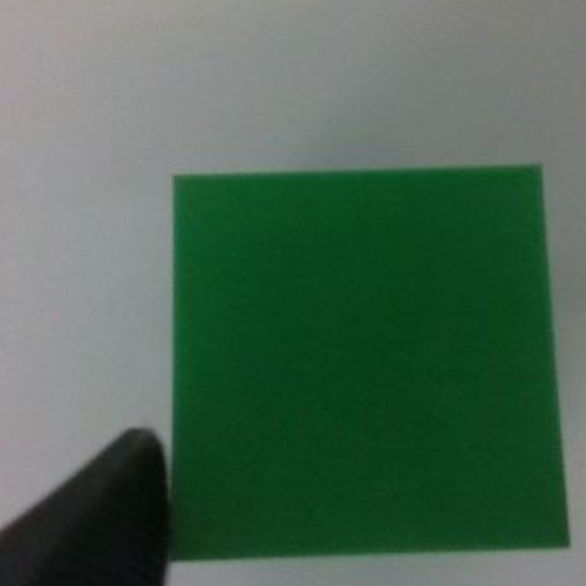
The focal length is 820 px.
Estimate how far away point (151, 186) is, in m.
0.16
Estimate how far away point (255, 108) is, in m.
0.16
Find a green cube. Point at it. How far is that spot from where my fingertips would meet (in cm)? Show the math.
Where the fingertips would meet: at (388, 488), depth ≈ 11.9 cm
Green cube: at (368, 417), depth ≈ 10.7 cm
Forward = object depth - fingertip depth = 10.7 - 11.9 = -1.2 cm
Right of the fingertips ≈ -0.3 cm
Down from the fingertips ≈ -1.2 cm
Total distance = sqrt(forward^2 + right^2 + down^2) = sqrt((-1.2)^2 + (-0.3)^2 + (-1.2)^2) = 1.7 cm
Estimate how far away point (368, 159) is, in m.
0.16
